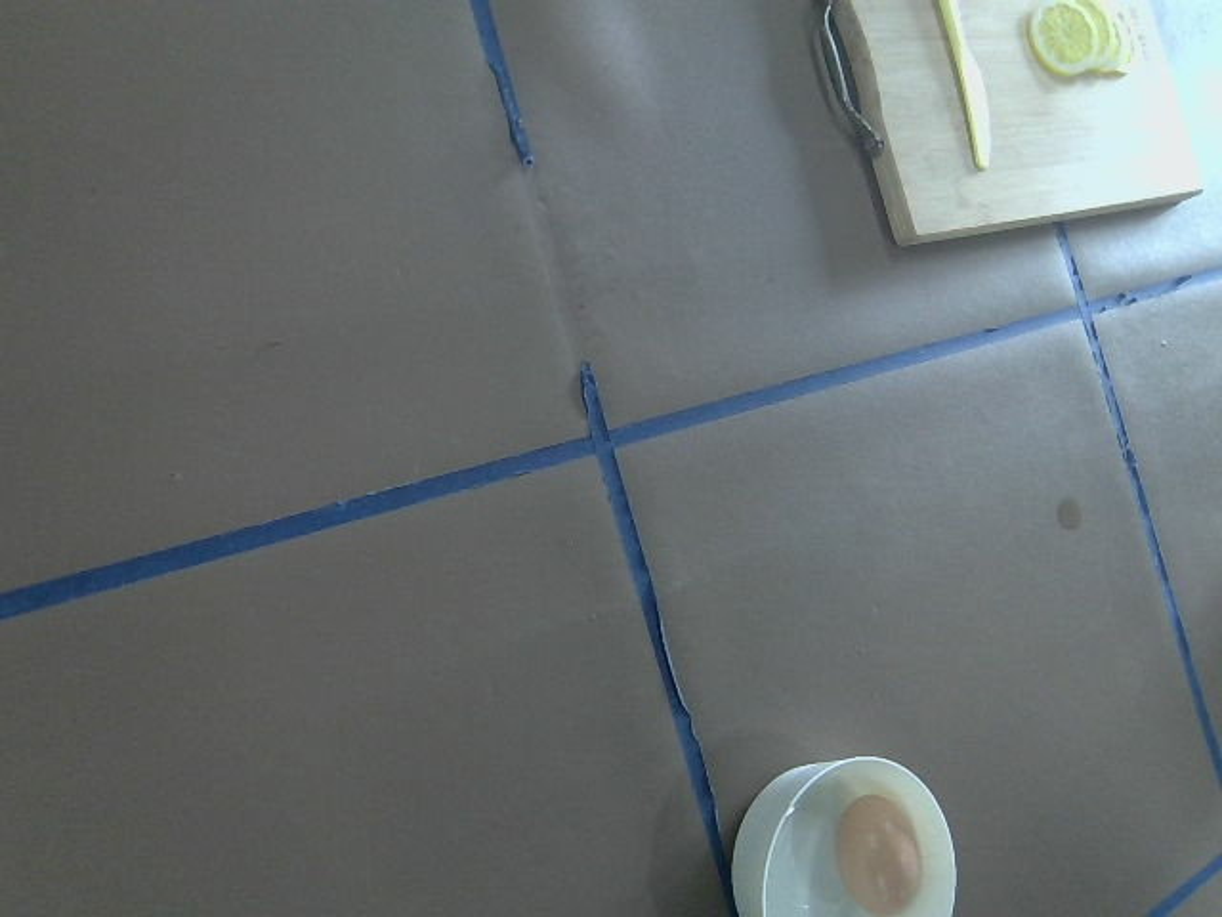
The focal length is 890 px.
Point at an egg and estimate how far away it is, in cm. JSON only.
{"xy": [875, 839], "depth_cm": 45.6}
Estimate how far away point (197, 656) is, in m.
0.362
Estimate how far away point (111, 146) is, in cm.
37.7
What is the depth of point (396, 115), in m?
0.433
